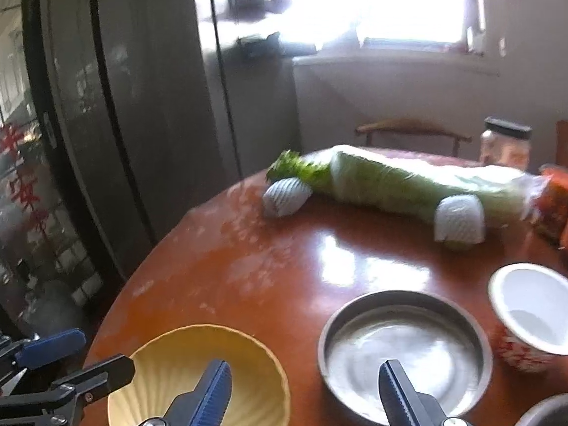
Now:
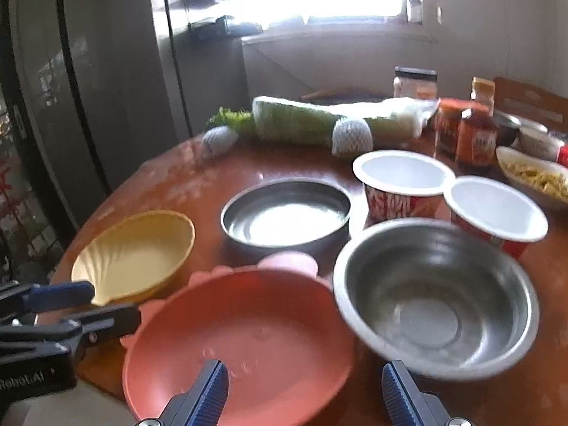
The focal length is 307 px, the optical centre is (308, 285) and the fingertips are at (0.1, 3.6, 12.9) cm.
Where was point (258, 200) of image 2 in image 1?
[358, 316]
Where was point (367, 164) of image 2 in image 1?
[504, 287]
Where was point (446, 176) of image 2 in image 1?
out of view
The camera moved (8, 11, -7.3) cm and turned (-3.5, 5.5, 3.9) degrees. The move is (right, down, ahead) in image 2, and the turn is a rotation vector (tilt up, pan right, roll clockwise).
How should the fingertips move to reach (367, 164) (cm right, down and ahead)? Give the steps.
Match in image 1: (504, 287)
Lens distortion: too large to triangulate
Depth ≈ 31.6 cm
Right of the camera ≈ 6.5 cm
Down from the camera ≈ -13.4 cm
Offset = (right, down, depth) - fingertips = (6.5, -13.4, 31.6) - (0.1, 3.6, 12.9) = (6.4, -17.0, 18.7) cm
Between the fingers? no
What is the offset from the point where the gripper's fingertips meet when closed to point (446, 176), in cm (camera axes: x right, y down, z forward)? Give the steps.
Match in image 1: out of view, so can't triangulate
Depth ≈ 28.8 cm
Right of the camera ≈ 14.7 cm
Down from the camera ≈ -11.6 cm
Offset = (right, down, depth) - fingertips = (14.7, -11.6, 28.8) - (0.1, 3.6, 12.9) = (14.6, -15.2, 15.9) cm
Between the fingers? no
